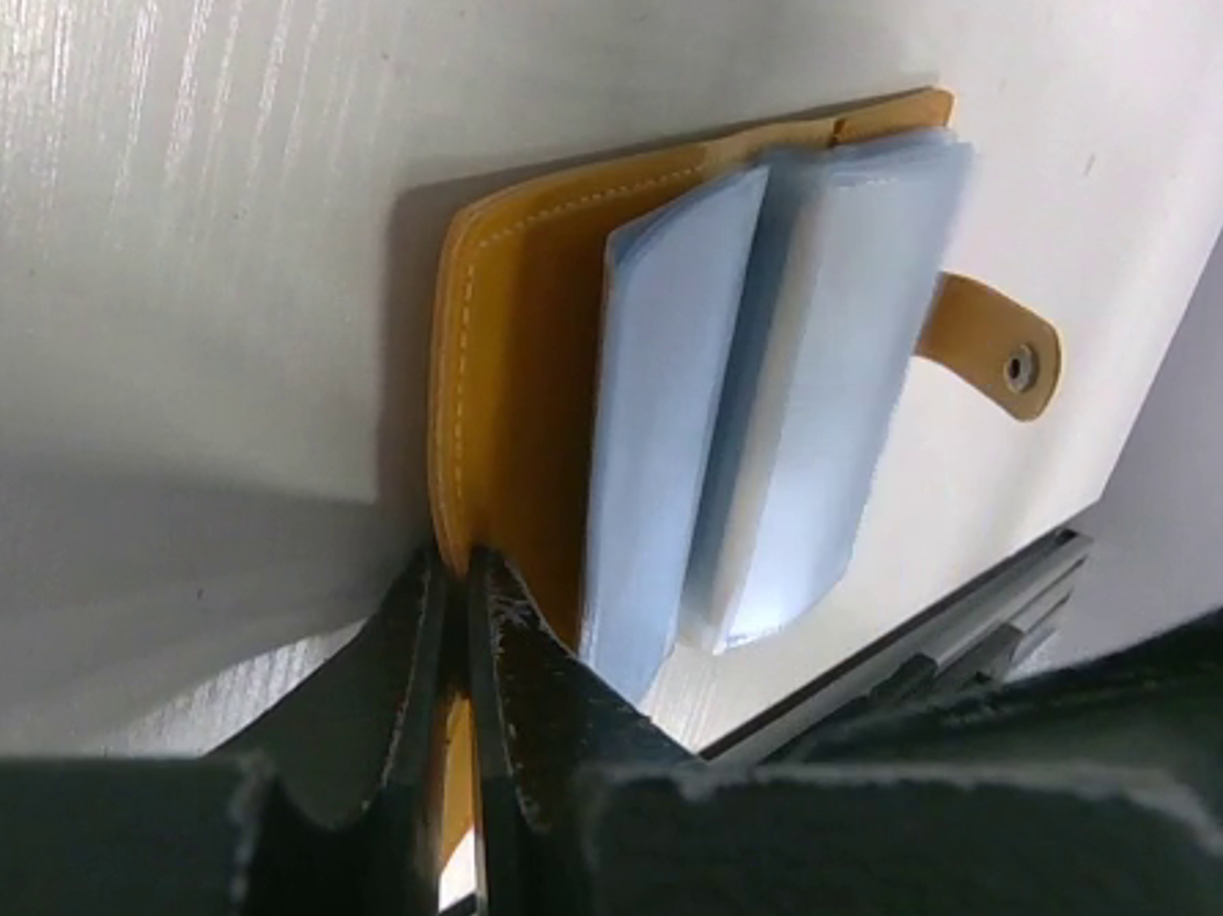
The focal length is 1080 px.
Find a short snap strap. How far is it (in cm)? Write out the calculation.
Pixel: (999, 344)
Endpoints: (969, 382), (1016, 304)
Size in the image = sqrt((1016 - 969)**2 + (382 - 304)**2) = 91 px
Real size ~ 1.7 cm
Depth = focal length * real size / size in the image = 1080 * 1.7 / 91 = 20.2 cm
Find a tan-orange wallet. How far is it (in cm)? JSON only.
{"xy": [519, 319], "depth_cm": 13.3}
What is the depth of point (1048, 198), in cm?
28.8
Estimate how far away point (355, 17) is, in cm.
10.3
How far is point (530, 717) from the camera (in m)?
0.087
